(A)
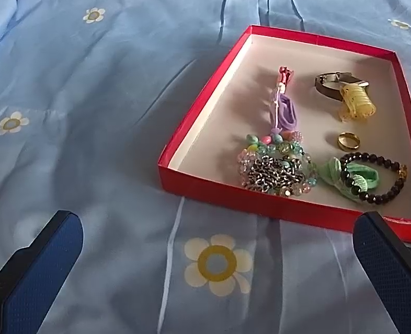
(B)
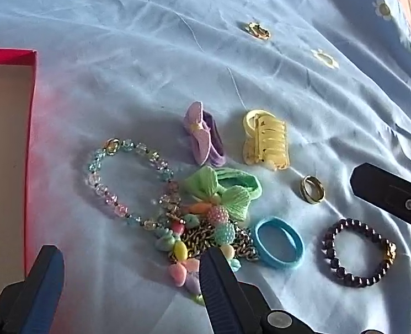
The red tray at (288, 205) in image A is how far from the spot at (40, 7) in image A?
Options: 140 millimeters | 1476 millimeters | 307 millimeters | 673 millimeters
673 millimeters

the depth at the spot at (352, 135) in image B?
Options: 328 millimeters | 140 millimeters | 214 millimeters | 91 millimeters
328 millimeters

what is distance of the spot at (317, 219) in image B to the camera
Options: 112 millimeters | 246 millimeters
246 millimeters

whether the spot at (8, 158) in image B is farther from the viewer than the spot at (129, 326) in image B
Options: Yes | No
Yes

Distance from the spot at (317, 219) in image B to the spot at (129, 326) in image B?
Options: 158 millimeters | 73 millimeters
158 millimeters

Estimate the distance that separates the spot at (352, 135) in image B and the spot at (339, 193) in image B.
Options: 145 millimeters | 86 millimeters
86 millimeters

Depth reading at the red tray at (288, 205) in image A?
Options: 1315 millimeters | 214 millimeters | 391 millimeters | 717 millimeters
214 millimeters

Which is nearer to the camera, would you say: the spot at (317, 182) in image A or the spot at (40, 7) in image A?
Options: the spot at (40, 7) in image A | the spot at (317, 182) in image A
the spot at (317, 182) in image A

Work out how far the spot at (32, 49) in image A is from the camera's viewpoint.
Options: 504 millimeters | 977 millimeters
504 millimeters

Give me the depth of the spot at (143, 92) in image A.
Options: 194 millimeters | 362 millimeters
362 millimeters

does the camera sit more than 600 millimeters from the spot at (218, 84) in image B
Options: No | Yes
No

